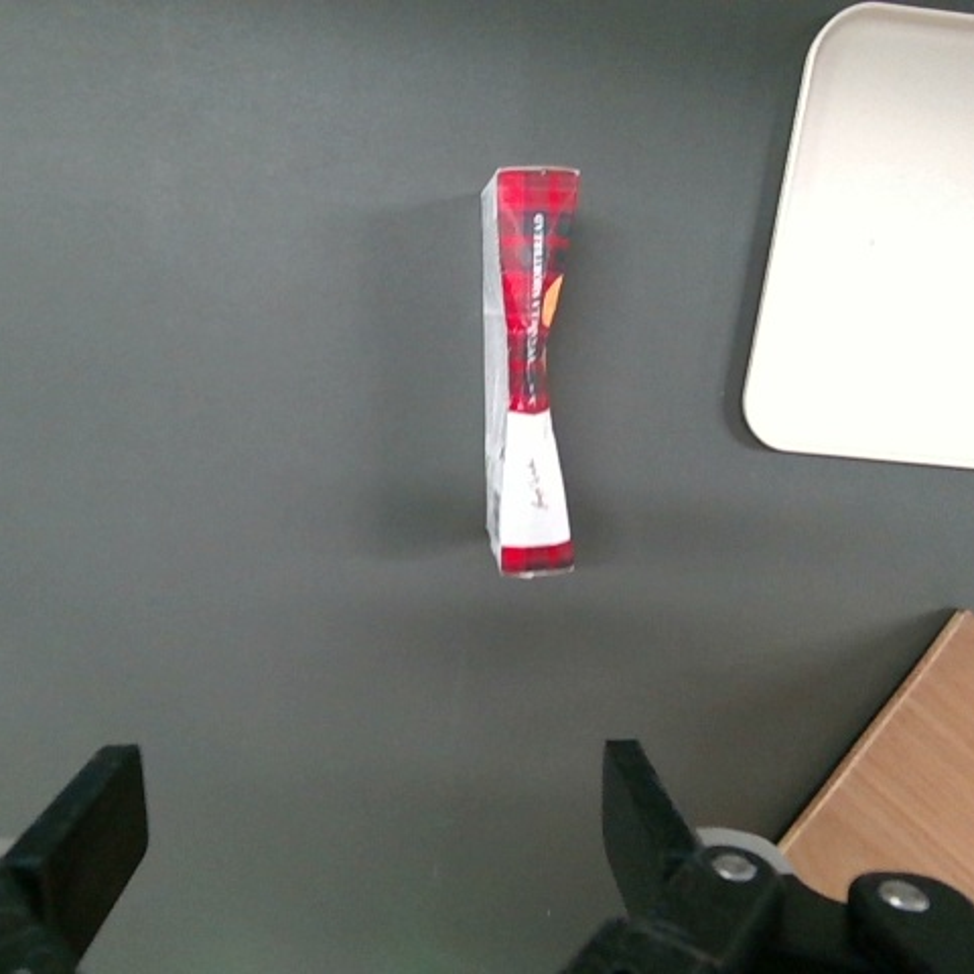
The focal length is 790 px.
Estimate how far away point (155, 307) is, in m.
0.49
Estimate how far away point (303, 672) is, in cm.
55.4
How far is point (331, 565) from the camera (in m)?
0.54
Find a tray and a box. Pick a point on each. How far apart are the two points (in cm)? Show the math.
Tray: at (928, 244), depth ≈ 50.6 cm
Box: at (528, 388), depth ≈ 40.9 cm
Difference across the image ≈ 29.2 cm
Depth difference = 50.6 - 40.9 = 9.7 cm
Total distance = sqrt(difference across the image^2 + depth difference^2) = sqrt(29.2^2 + 9.7^2) = 30.8 cm
